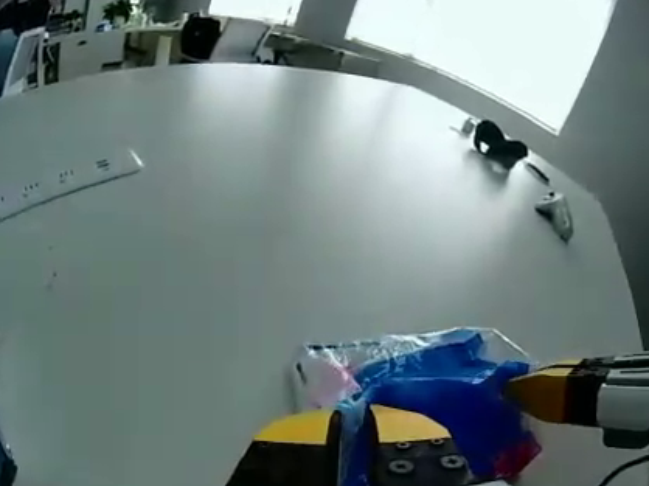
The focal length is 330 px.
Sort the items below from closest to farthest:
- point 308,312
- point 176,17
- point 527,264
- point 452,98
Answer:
point 308,312 < point 527,264 < point 452,98 < point 176,17

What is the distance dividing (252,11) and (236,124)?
11.514 ft

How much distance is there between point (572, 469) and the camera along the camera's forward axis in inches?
5.54

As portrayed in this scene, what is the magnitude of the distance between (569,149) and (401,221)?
1947mm

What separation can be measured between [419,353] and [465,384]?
1.21 inches

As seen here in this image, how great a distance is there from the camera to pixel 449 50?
1.909 m

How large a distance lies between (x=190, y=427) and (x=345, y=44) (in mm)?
2828

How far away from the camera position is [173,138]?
14.13 inches

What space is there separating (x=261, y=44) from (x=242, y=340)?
2517 mm

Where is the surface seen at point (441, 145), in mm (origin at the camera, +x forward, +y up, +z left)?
(665, 217, -252)

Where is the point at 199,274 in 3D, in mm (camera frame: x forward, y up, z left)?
(209, -20, 84)

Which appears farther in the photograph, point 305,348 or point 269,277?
point 269,277

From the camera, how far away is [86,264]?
184mm

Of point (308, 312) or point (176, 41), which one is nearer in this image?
point (308, 312)

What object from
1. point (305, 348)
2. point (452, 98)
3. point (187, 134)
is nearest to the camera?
point (305, 348)

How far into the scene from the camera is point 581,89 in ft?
4.480

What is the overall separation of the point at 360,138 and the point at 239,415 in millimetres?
468

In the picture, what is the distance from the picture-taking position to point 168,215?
0.247 metres

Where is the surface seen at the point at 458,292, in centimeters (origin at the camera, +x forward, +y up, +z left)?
(26.7, -4.2, -11.7)

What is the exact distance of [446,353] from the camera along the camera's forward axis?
0.169m

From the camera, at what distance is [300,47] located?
7.557ft

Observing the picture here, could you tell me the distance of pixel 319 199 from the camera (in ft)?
1.065

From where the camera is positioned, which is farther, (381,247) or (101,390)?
(381,247)
